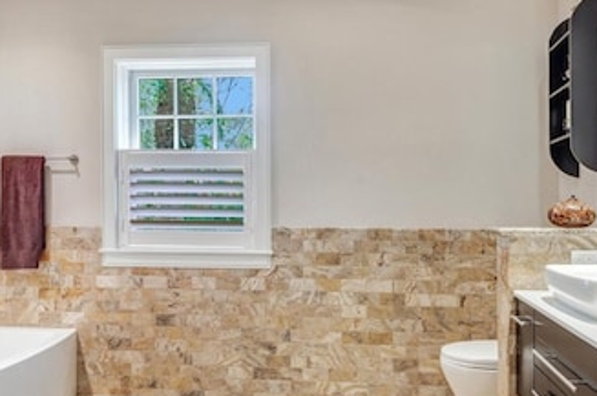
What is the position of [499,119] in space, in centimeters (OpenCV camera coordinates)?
(119, -45, 332)

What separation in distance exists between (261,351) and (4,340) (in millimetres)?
1583

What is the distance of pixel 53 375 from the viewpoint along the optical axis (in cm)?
318

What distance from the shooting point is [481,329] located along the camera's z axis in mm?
3183

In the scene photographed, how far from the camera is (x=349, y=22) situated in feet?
11.4

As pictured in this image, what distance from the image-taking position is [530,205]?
3.25 meters

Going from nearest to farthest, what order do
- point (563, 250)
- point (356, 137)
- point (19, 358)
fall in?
point (563, 250), point (19, 358), point (356, 137)

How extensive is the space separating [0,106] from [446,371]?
3165 millimetres

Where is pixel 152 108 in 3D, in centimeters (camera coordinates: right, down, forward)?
(-92, -55, 373)

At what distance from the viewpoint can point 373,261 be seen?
332cm

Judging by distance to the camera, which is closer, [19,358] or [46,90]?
[19,358]

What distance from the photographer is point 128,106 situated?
3721mm

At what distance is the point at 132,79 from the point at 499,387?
2.86 metres

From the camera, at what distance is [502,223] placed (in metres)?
3.26

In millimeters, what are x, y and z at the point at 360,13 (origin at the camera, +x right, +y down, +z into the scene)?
(379, -1074, 3480)

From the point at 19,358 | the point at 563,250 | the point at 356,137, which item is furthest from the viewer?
the point at 356,137

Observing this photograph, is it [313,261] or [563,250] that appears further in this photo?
[313,261]

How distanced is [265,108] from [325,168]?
512mm

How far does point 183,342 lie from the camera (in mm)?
3442

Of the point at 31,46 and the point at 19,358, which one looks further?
the point at 31,46

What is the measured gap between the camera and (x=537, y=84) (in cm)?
330

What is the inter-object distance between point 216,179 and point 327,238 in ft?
2.55

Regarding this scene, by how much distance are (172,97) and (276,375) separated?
1.87 meters
